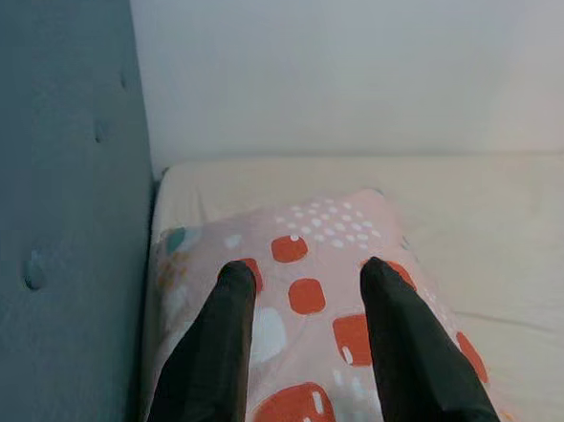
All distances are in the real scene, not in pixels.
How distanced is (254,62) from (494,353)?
65.4cm

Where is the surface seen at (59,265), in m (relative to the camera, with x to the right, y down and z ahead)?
(-0.143, 0.035, 0.248)

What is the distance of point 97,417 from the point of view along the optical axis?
294 mm

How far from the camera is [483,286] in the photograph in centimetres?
62.5

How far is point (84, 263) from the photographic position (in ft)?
0.981

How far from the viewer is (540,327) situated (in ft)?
1.833

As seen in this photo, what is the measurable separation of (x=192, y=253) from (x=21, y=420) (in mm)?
312

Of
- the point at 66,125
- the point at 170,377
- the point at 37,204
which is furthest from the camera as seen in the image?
the point at 66,125

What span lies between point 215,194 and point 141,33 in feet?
1.075

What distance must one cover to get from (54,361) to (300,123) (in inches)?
28.34

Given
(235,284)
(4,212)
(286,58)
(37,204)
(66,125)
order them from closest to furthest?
(235,284) → (4,212) → (37,204) → (66,125) → (286,58)

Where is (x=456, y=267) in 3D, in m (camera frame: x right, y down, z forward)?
(0.297, 0.097, 0.664)

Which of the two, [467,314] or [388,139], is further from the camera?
[388,139]

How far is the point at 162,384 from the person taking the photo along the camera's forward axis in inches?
2.52

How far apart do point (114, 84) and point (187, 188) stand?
32.6 cm

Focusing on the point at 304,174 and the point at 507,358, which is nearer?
the point at 507,358

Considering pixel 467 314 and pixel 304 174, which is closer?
pixel 467 314

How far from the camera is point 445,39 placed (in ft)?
2.768

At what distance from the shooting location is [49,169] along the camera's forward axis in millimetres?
244

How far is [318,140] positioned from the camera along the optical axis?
89.5 cm

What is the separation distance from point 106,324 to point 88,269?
66 mm

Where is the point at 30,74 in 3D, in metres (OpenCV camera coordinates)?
(-0.147, -0.080, 0.225)

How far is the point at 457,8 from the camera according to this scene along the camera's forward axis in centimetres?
81.5
